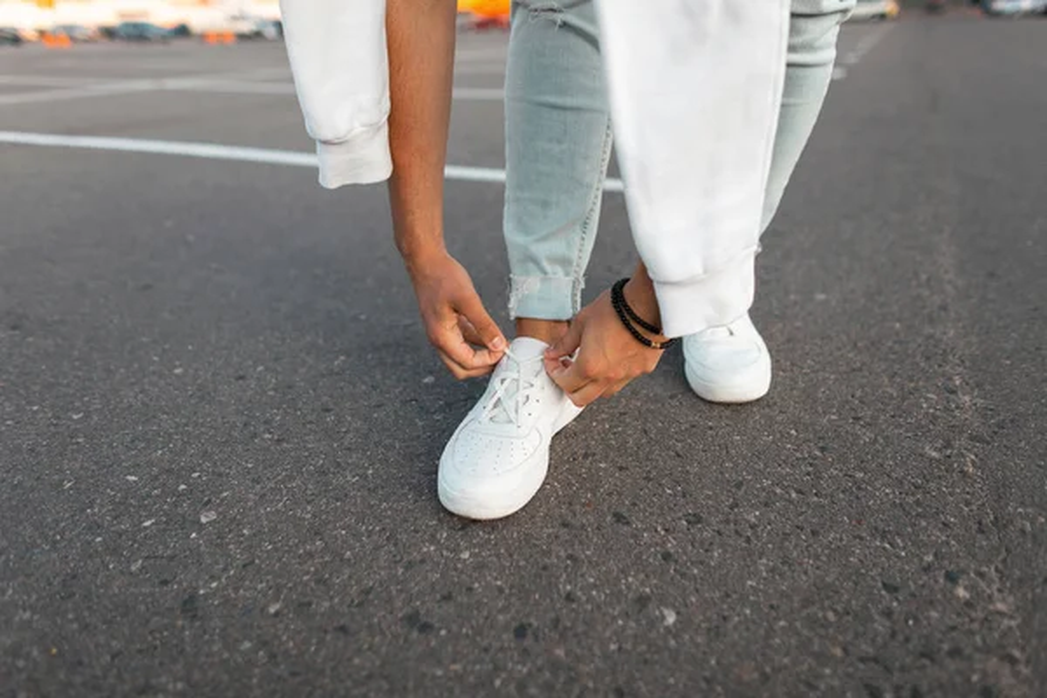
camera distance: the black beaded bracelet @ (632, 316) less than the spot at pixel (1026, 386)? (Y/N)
Y
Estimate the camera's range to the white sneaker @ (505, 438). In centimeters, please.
118.1 centimetres
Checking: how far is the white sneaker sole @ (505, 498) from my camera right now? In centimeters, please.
112.3 centimetres
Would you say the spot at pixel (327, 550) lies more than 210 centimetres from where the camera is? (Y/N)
N
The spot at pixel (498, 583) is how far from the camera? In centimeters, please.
104.5 centimetres
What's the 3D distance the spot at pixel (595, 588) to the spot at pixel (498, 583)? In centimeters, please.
8.9 centimetres
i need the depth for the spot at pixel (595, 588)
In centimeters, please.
103.5 centimetres
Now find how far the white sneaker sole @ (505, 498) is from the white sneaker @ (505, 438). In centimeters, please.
7.8 centimetres
